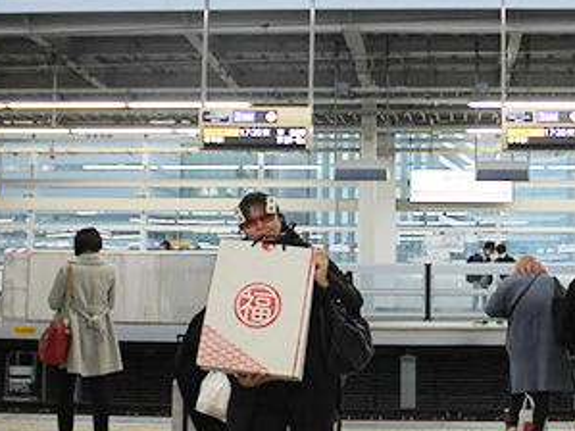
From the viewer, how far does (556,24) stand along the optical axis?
16.7 metres

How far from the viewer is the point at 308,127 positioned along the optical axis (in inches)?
577

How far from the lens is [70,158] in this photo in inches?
1110

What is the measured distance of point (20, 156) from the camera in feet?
93.8

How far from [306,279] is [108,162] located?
24.0 m

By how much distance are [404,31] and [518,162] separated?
5.06m

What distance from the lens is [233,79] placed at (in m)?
23.0

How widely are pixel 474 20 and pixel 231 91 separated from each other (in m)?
7.53

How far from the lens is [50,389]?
1576 centimetres

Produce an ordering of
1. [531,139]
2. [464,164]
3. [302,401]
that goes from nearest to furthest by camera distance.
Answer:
[302,401] → [531,139] → [464,164]

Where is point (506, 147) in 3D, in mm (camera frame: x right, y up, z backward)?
(3144, 978, -14280)

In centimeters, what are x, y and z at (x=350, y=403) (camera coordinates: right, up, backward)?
(93, -270, -1474)

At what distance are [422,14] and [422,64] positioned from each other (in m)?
4.31

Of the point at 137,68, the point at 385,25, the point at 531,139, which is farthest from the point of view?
the point at 137,68

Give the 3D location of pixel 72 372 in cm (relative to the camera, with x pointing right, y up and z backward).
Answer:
(-158, -116, -784)

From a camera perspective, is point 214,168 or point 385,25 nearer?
point 385,25

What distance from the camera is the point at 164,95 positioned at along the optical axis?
23.6 meters

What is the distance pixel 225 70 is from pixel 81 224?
7783 mm

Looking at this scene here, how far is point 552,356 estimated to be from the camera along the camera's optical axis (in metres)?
7.60

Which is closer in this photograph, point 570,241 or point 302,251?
point 302,251

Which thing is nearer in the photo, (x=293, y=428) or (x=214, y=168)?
(x=293, y=428)

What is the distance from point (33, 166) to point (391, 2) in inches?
570

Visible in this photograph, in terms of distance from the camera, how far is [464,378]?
566 inches
